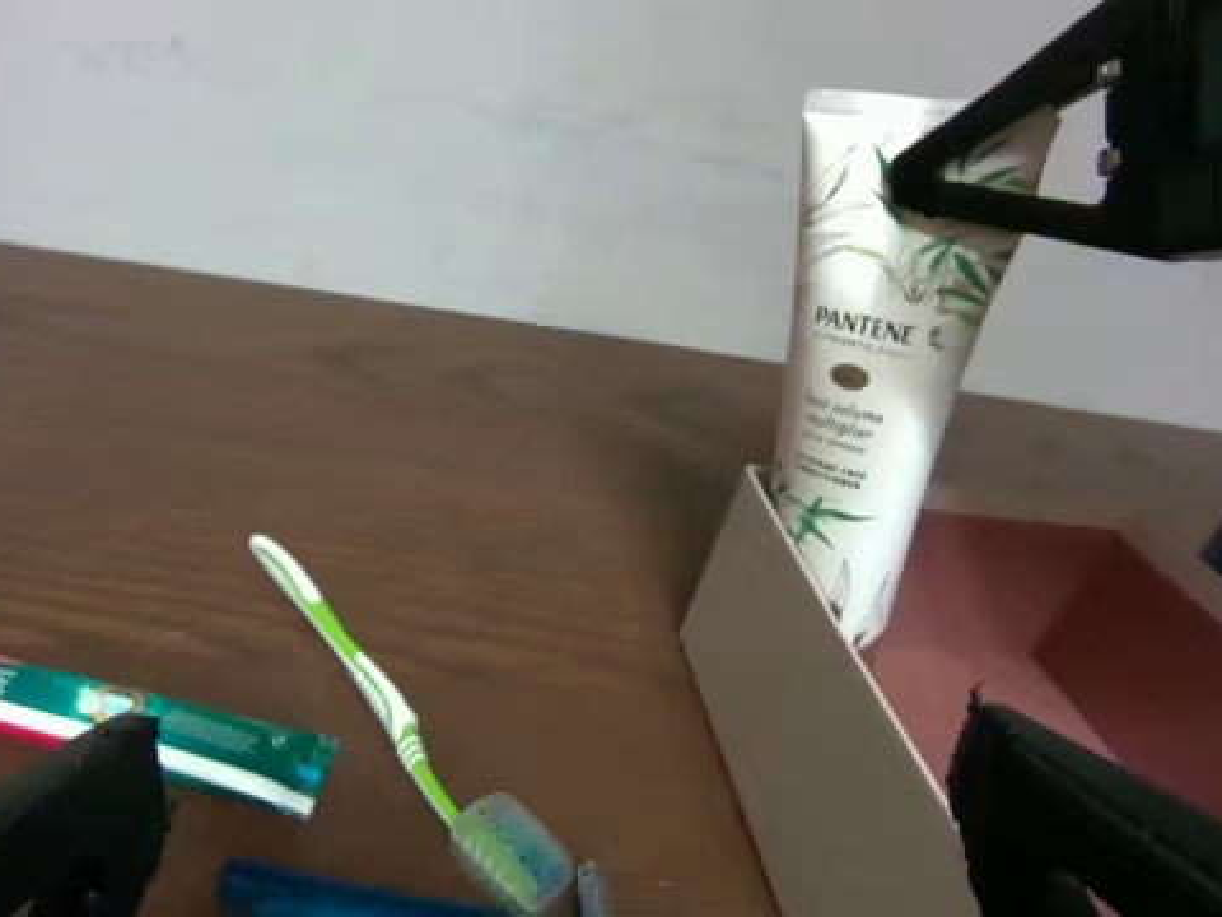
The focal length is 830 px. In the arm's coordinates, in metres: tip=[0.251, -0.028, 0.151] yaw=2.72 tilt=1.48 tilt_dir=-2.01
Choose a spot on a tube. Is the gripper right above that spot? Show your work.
Tube: at (902, 271)
Where the gripper would land: below the image
Offset right in the image ~ 0.107 m
Offset up in the image ~ 0.182 m
Image right, in the arm's axes = (cos(yaw), sin(yaw)) = (cos(2.72), sin(2.72)) = (-0.912, 0.409)
Image up, in the arm's axes = (-sin(yaw), cos(yaw)) = (-0.409, -0.912)
Move = offset right * image right + offset up * image up = 0.107 * (-0.912, 0.409) + 0.182 * (-0.409, -0.912) = (-0.172, -0.122) m
New position = tip + move = (0.251, -0.028) + (-0.172, -0.122) = (0.079, -0.150) m
Distance to move = sqrt((-0.172)**2 + (-0.122)**2) = 0.211 m
Lined up (within 0.02 m)? 0.211 >= 0.02, so no
